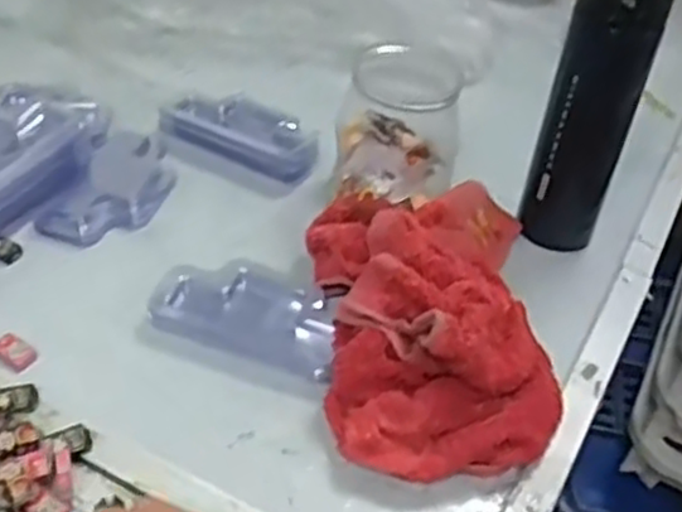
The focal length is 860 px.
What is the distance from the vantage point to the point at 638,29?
0.580 m

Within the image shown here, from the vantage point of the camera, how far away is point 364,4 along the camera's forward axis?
86.8cm

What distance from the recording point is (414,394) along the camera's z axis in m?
0.514

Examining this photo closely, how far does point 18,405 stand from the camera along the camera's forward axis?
0.528 m

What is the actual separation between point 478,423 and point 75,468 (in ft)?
0.797

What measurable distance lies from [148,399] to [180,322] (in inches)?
2.43

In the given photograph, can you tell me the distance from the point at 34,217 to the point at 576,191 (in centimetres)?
42.1

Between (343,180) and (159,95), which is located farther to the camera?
(159,95)

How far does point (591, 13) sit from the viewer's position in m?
0.588

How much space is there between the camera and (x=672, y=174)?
777 millimetres

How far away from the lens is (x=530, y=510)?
1.692 feet

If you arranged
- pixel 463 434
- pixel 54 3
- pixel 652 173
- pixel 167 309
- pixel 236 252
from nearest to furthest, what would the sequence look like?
pixel 463 434 < pixel 167 309 < pixel 236 252 < pixel 652 173 < pixel 54 3

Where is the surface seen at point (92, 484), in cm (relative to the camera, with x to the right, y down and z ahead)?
(-14.5, 13.4, 50.4)

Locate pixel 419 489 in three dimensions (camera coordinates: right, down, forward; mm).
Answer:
(47, 141, 519)

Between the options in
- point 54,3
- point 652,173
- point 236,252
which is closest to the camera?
point 236,252

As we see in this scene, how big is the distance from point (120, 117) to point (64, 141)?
0.297ft

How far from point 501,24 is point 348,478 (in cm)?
54.3

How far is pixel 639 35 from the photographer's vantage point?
0.586 m

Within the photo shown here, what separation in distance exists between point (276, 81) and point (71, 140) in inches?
8.89

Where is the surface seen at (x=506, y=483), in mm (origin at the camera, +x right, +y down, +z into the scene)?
(101, 139, 527)

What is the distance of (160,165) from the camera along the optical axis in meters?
0.701

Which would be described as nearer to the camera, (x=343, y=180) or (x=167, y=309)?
(x=167, y=309)
